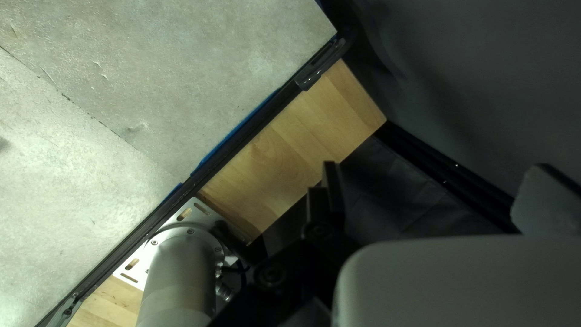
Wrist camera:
Operator: The spot at pixel (132, 234) is less than 100 cm from camera, true?
Options: Yes | No
Robot: Yes
Operator: The spot at pixel (133, 167) is less than 27 cm from camera, true?
Options: Yes | No
Robot: No
Operator: The spot at pixel (300, 140) is less than 31 cm from camera, true?
Options: Yes | No
Robot: No
Operator: The spot at pixel (328, 77) is less than 20 cm from camera, true?
Options: No | Yes
Robot: No
